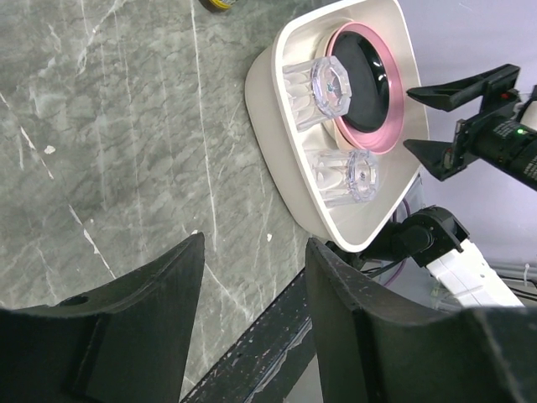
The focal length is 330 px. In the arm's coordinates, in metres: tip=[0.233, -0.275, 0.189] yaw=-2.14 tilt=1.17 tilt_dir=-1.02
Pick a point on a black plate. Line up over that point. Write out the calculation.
Black plate: at (353, 50)
Spot straight below the gripper: (110, 238)
Gap right in the image ≈ 0.312 m
Gap up in the image ≈ 0.277 m
Image right, in the arm's axes = (cos(yaw), sin(yaw)) = (cos(-2.14), sin(-2.14)) = (-0.539, -0.842)
Image up, in the arm's axes = (-sin(yaw), cos(yaw)) = (0.842, -0.539)
Move = gap right × image right + gap up × image up = 0.312 × (-0.539, -0.842) + 0.277 × (0.842, -0.539) = (0.065, -0.412) m
Target = tip + move = (0.233, -0.275) + (0.065, -0.412) = (0.298, -0.687) m
Distance to move = √(0.065² + (-0.412)²) = 0.417 m
Lined up already (within 0.02 m)? 0.417 ≥ 0.02, so no
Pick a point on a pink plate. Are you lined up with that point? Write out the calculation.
Pink plate: at (381, 140)
Spot straight below the gripper: (110, 238)
Gap right in the image ≈ 0.388 m
Gap up in the image ≈ 0.157 m
Image right, in the arm's axes = (cos(yaw), sin(yaw)) = (cos(-2.14), sin(-2.14)) = (-0.539, -0.842)
Image up, in the arm's axes = (-sin(yaw), cos(yaw)) = (0.842, -0.539)
Move = gap right × image right + gap up × image up = 0.388 × (-0.539, -0.842) + 0.157 × (0.842, -0.539) = (-0.077, -0.411) m
Target = tip + move = (0.233, -0.275) + (-0.077, -0.411) = (0.156, -0.686) m
Distance to move = √((-0.077)² + (-0.411)²) = 0.418 m
Lined up (within 0.02 m)? 0.418 ≥ 0.02, so no
